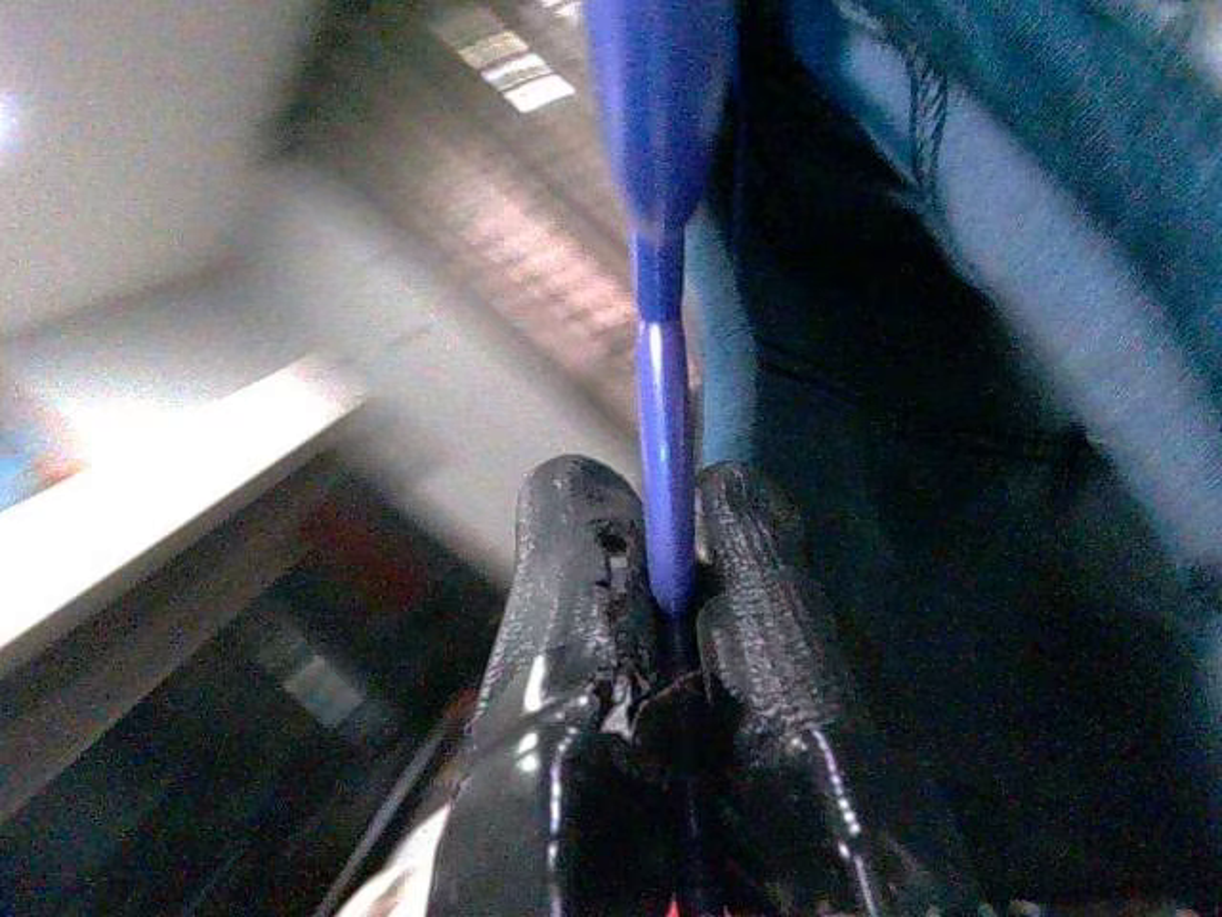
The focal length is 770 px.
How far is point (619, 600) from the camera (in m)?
0.066
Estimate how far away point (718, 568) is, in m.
0.072
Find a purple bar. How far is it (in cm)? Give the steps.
Position in the image: (659, 339)
Endpoints: (658, 322), (676, 614)
Apparent size = √((676 - 658)² + (614 - 322)²) = 293 px
True size ≈ 2.8 cm
Depth = focal length · true size / apparent size = 770 · 2.8 / 293 = 7.4 cm
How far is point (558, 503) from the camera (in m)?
0.079
